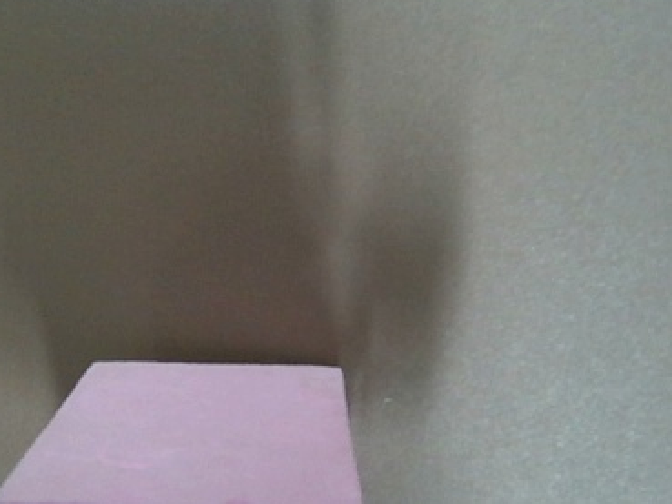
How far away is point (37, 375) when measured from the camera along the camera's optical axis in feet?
0.576

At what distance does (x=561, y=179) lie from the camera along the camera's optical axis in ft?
0.515

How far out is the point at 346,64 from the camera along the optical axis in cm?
15.4

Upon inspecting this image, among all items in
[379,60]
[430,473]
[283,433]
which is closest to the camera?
[283,433]

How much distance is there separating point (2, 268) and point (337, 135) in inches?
3.54

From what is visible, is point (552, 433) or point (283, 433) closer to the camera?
point (283, 433)

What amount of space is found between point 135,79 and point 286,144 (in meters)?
0.037

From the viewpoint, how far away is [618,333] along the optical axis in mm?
163

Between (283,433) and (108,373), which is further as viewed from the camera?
(108,373)

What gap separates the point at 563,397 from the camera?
0.167m

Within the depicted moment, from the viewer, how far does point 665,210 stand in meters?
0.157

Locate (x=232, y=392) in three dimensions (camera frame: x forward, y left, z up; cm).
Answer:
(14.8, 2.2, -3.0)

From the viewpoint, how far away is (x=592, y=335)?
0.164 m

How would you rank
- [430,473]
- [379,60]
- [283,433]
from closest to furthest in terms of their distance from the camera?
[283,433] < [379,60] < [430,473]

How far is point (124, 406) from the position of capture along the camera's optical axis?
0.138m

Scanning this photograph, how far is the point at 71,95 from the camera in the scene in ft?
0.522

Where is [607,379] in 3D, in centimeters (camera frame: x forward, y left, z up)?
(16.6, -6.0, -2.9)

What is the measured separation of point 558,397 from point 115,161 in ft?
0.381

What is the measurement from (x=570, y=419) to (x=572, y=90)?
0.074 meters

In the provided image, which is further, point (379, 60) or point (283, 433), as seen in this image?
point (379, 60)

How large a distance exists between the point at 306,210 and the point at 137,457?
0.224ft

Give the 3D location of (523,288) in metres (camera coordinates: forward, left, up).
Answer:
(0.162, -0.041, -0.008)

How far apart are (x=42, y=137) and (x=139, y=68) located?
2.9 centimetres
